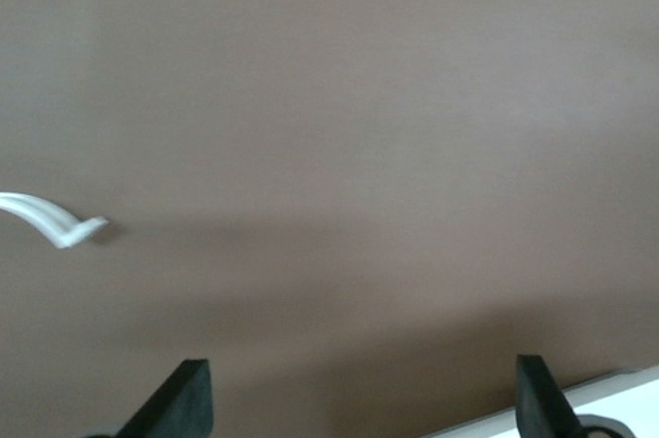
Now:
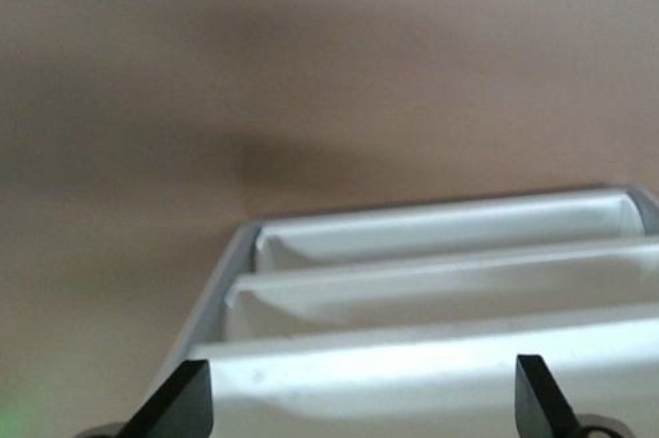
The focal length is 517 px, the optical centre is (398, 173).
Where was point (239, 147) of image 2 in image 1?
[329, 401]
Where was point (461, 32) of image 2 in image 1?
[481, 285]
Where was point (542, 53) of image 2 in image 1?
[540, 289]
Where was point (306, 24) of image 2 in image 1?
[372, 300]
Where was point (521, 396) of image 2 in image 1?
on the gripper
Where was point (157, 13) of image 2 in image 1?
[266, 311]
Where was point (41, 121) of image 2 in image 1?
hidden
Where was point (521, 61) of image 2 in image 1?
[527, 297]
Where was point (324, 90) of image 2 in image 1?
[390, 345]
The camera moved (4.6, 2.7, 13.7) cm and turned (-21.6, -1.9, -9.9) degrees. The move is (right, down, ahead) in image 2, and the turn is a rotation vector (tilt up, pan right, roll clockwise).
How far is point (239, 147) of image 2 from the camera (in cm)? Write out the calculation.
In image 1: (329, 401)
Lens distortion: small
Without the rotation = (329, 401) rotated by (21.6, 1.9, 9.9) degrees = (332, 181)
Parallax in x = 332 − 239 = 93 px
Pixels from centre = 332 − 398 = -66 px
Depth = (focal length × move right − pixels from centre × move ahead) / parallax = (517 × 4.6 − (-66) × 13.7) / 93 = (2378.2 − (-904.2)) / 93 = 3282.4 / 93 = 35.3 cm
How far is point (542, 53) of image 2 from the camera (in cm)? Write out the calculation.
In image 1: (540, 289)
Lens distortion: small
Without the rotation = (540, 289) rotated by (21.6, 1.9, 9.9) degrees = (550, 117)
Parallax in y = 117 − 53 = 64 px
Pixels from centre = 117 − 173 = -56 px
Depth = (focal length × move down − pixels from centre × move ahead) / parallax = (517 × 2.7 − (-56) × 13.7) / 64 = (1395.9 − (-767.2)) / 64 = 2163.1 / 64 = 33.8 cm
